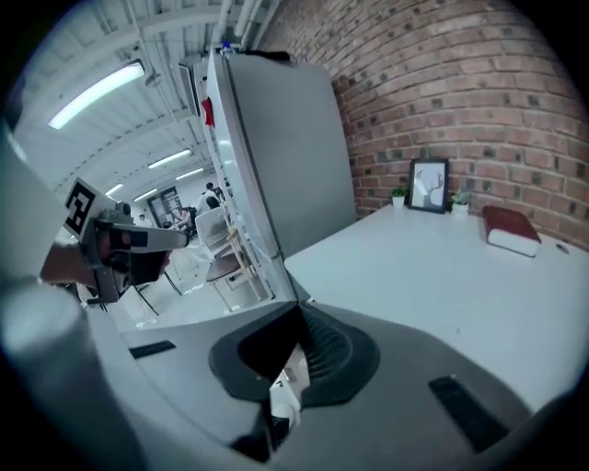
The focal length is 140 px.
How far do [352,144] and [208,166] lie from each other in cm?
415.0

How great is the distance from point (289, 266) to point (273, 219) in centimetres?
21.1

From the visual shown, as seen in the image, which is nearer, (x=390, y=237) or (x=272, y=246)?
(x=390, y=237)

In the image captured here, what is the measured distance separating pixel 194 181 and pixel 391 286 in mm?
4653

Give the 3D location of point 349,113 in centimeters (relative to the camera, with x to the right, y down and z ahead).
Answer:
(27.0, -64.5, 56.7)

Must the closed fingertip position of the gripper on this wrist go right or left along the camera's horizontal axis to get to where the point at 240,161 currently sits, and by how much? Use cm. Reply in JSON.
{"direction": "left", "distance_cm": 17.7}

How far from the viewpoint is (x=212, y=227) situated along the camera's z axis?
1.47m

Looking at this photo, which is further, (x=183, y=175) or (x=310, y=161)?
(x=183, y=175)

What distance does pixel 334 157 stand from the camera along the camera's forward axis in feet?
1.96

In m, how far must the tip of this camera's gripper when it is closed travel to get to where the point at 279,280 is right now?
0.50

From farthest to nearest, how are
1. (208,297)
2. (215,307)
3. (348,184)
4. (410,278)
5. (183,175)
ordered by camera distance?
(183,175) → (208,297) → (215,307) → (348,184) → (410,278)

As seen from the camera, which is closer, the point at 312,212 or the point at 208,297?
the point at 312,212

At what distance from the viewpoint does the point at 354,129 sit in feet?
1.95

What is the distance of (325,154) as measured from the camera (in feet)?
1.86

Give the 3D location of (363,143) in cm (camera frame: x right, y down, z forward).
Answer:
(33.7, -47.2, 59.6)

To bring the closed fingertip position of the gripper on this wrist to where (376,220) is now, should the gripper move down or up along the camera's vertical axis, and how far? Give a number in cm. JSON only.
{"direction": "up", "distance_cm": 11.5}

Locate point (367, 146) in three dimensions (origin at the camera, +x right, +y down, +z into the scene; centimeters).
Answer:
(35.0, -45.1, 58.7)

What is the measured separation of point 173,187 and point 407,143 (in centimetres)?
485.7

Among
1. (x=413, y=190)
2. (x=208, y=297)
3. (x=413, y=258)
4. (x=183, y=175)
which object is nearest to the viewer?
(x=413, y=258)

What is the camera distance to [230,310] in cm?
126.5

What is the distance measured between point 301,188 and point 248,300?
1303 millimetres

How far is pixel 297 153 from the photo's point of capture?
0.50 meters

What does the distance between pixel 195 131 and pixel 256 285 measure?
4039 millimetres

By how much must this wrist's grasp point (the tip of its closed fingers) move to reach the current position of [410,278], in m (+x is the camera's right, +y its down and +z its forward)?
(0.229, 0.028, 0.118)

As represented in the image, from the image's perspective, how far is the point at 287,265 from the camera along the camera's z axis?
38.7cm

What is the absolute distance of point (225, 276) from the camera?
1056 mm

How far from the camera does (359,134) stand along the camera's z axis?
23.16 inches
